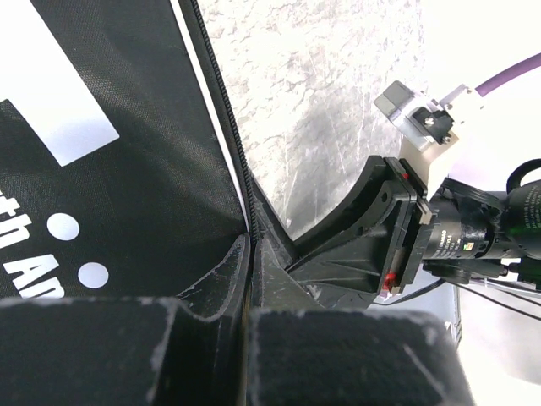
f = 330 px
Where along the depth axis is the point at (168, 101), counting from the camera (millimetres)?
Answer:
155 millimetres
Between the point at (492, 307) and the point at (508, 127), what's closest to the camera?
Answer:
The point at (508, 127)
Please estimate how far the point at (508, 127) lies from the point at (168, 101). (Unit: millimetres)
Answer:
633 millimetres
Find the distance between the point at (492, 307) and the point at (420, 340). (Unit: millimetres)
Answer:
983 millimetres
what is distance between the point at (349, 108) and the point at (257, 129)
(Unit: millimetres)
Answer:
162 millimetres
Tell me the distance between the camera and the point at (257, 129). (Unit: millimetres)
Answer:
308 millimetres
